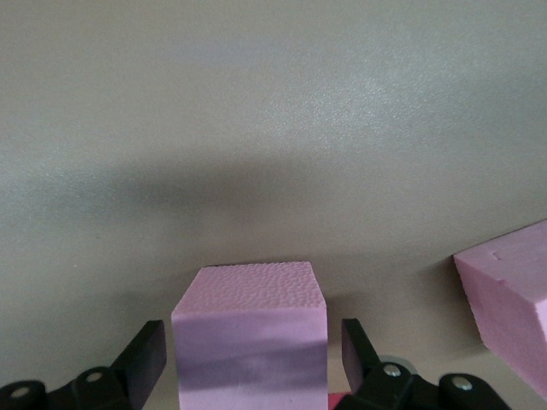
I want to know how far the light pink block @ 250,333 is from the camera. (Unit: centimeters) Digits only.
12.6
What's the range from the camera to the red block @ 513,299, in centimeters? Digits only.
13.7
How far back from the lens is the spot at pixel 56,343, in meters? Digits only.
0.192
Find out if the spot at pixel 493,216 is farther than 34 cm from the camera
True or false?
False.
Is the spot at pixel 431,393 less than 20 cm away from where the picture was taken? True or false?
True.
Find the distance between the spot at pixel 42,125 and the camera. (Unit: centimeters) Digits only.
17.0
